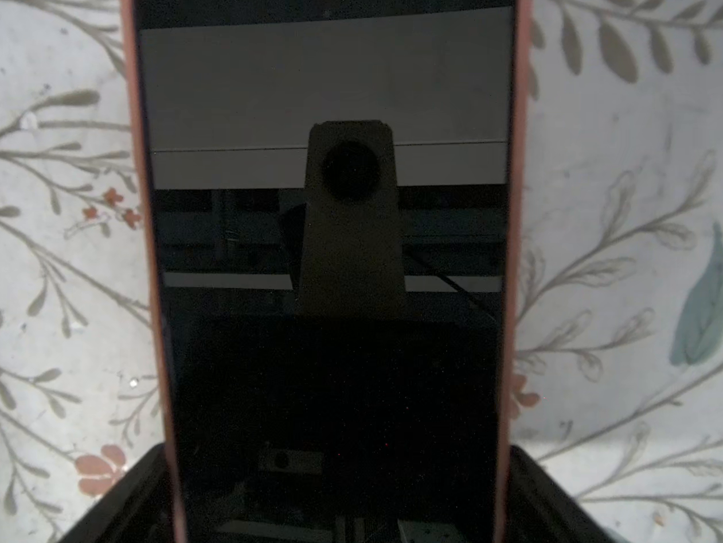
How far apart are the fingertips and the pink phone at (x=325, y=35) in inches? Tell me briefly.
=> Around 3.6 inches to the pink phone at (x=325, y=35).
